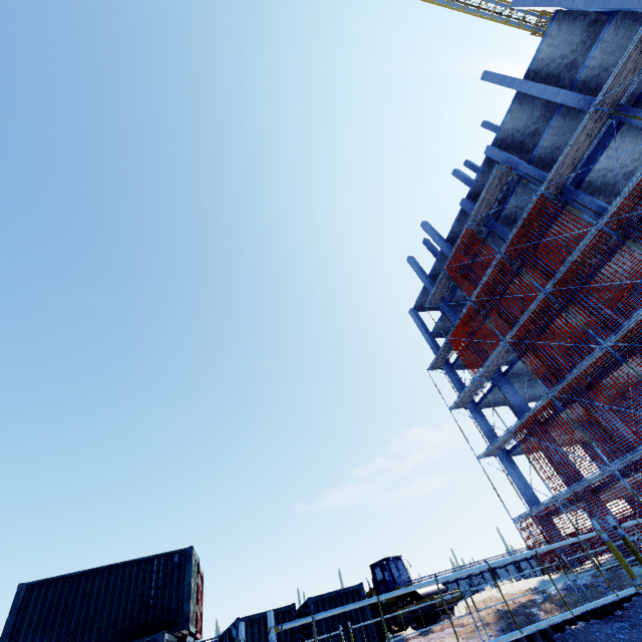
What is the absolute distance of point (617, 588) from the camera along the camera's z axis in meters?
12.1

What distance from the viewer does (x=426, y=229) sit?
31188 mm

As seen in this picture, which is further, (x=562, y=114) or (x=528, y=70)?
(x=528, y=70)

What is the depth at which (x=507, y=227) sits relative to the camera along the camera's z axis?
24.1 meters

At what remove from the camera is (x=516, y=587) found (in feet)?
58.3

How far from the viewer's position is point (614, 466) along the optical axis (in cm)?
1473

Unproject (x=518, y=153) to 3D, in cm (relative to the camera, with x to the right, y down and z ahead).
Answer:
(1506, -1276, 2453)

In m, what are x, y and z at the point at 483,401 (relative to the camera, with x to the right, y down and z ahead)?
(12.83, 6.40, 25.42)

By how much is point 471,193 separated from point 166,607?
3108cm

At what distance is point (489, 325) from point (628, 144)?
1231cm

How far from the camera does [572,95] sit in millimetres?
17953

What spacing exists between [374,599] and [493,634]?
12174 millimetres

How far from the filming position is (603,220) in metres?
15.0

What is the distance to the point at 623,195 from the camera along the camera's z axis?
1416cm

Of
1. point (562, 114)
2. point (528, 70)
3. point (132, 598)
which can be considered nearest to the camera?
point (132, 598)

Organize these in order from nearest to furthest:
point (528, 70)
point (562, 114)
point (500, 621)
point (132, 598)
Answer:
1. point (500, 621)
2. point (132, 598)
3. point (562, 114)
4. point (528, 70)

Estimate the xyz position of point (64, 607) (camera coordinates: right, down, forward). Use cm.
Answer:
(-938, 1048, 1174)

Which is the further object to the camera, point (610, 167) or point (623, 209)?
point (610, 167)

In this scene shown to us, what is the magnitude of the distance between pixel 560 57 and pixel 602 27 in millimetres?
2604

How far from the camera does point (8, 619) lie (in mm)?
11305

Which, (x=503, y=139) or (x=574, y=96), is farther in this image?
(x=503, y=139)

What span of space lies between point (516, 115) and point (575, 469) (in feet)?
76.0

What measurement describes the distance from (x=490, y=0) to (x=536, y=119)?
26207 millimetres
